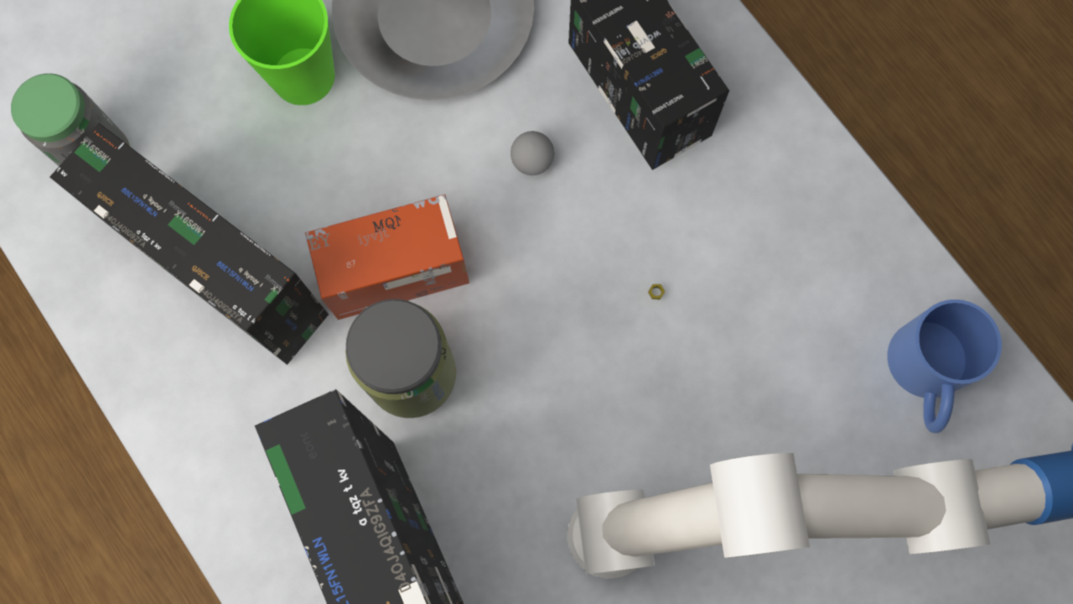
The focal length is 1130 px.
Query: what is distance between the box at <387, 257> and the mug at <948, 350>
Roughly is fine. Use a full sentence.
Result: The box at <387, 257> and the mug at <948, 350> are 495 mm apart.
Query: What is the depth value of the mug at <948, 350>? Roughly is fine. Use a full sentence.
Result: Looking through the camera, the mug at <948, 350> is about 991 mm away.
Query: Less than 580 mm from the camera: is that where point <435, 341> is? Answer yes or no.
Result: No
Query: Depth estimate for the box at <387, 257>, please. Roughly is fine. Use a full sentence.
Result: The photo places the box at <387, 257> at a depth of 934 mm.
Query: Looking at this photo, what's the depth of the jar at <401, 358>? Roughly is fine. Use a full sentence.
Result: The distance between the lens and the jar at <401, 358> is 863 mm.
